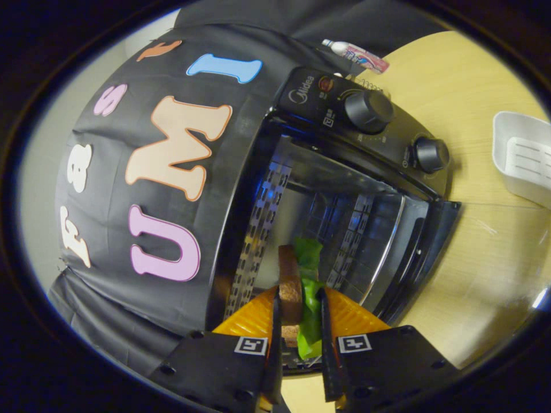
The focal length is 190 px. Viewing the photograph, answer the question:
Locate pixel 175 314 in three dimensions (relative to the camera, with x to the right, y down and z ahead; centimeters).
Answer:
(-45.1, 51.0, 58.4)

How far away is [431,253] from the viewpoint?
119 millimetres

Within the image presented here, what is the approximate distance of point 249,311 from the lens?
0.09 m

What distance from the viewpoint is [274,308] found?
0.10 m

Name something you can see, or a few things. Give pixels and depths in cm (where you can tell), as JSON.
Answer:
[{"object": "light wooden table", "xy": [497, 258]}, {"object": "pink label", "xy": [357, 55]}, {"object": "black toaster oven", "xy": [365, 132]}, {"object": "white plastic tray", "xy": [532, 160]}, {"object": "food", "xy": [295, 287], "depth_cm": 11.1}]

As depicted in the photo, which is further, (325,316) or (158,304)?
(158,304)

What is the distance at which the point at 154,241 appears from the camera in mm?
562

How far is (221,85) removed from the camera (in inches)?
20.84

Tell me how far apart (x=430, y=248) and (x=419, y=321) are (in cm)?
9.8

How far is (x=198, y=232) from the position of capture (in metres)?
0.58

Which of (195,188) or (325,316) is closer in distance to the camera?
(325,316)

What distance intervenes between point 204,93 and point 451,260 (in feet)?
2.63

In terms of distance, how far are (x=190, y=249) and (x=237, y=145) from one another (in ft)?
1.38

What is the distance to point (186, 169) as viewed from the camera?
549 mm

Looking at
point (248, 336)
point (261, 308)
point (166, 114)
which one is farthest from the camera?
point (166, 114)

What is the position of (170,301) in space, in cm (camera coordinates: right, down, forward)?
(-44.5, 42.6, 58.2)

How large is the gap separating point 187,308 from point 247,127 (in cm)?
80.1

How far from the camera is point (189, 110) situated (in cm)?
52.3
